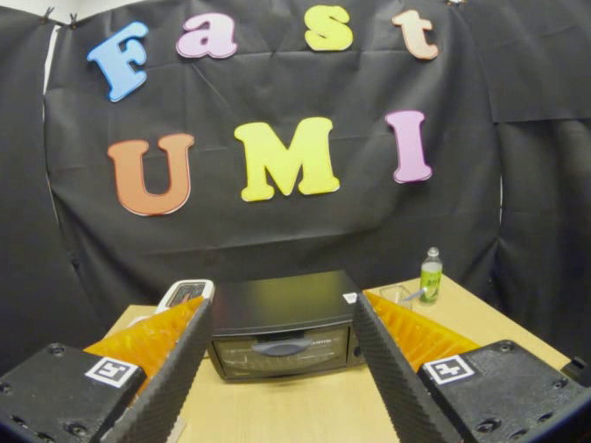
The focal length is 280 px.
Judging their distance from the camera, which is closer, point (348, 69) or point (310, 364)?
point (310, 364)

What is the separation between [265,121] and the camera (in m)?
0.887

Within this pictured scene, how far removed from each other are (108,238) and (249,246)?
53.4 centimetres

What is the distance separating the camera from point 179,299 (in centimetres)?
62.6

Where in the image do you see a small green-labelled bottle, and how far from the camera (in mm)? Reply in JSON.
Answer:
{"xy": [431, 277], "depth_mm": 721}

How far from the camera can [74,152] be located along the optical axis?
31.31 inches

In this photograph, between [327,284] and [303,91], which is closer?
[327,284]

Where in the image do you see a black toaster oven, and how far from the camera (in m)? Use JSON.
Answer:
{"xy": [283, 326], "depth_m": 0.491}

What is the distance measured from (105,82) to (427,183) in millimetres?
1327

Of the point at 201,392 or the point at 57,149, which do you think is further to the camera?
the point at 57,149

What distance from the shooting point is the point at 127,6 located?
662 mm

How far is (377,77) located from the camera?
0.879 metres

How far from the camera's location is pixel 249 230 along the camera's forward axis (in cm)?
95.5

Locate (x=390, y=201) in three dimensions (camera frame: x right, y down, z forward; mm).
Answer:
(343, -75, 982)

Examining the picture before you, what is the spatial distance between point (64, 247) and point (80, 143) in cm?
47.0

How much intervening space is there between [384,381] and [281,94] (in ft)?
3.153

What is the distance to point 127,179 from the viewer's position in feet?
2.818

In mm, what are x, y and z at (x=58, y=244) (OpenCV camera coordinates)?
(-915, 142, 801)

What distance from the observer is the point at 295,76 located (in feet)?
2.806
